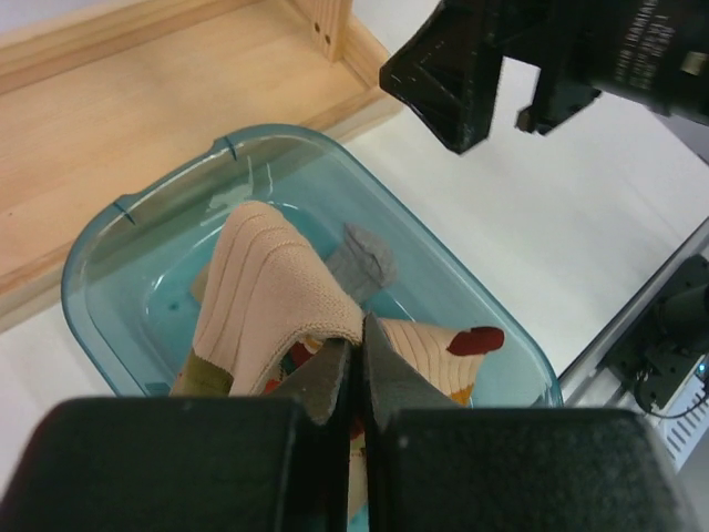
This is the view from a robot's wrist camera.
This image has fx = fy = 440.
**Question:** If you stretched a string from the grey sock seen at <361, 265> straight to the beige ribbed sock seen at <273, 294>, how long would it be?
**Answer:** 26.0 centimetres.

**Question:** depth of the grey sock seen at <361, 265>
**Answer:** 40.1 centimetres.

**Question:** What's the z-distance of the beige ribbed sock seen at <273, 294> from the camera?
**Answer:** 14.3 centimetres.

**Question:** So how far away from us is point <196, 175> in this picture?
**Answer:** 35.9 centimetres.

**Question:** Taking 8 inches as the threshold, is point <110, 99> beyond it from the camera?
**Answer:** Yes.

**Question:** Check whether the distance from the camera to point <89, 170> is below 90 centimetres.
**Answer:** Yes.

